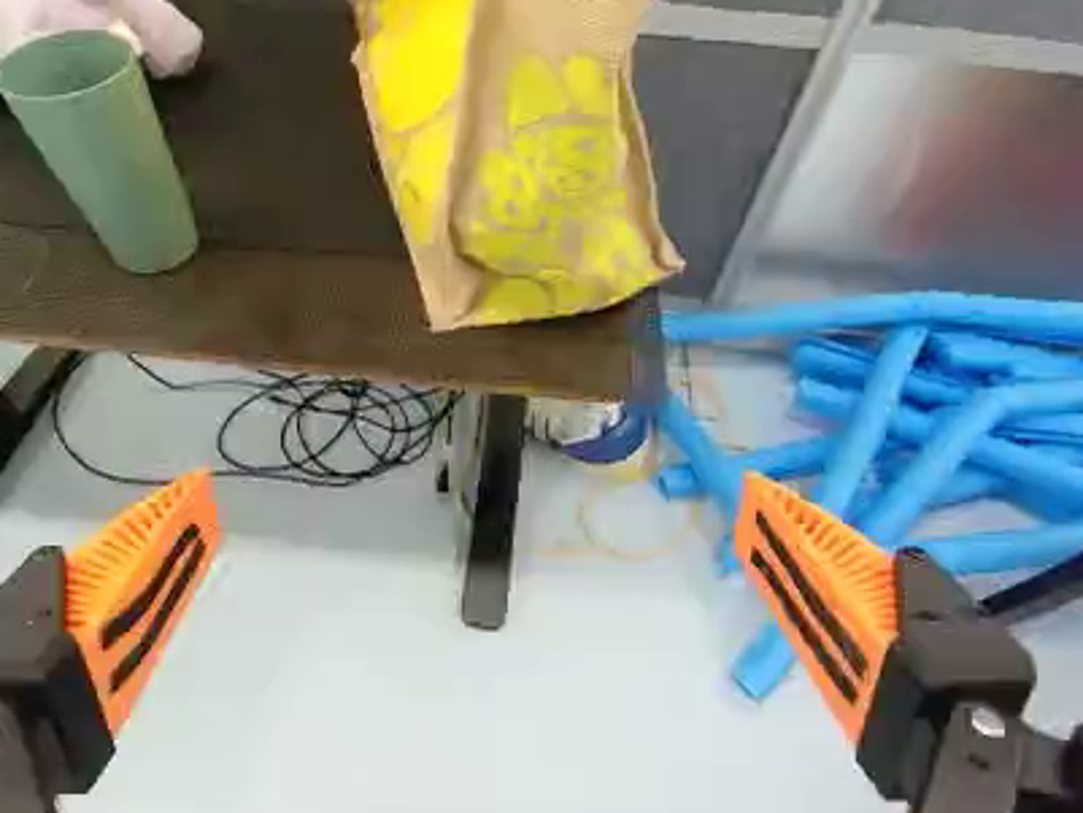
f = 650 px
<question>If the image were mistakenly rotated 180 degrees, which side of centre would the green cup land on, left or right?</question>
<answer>right</answer>
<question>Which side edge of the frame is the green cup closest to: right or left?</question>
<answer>left</answer>
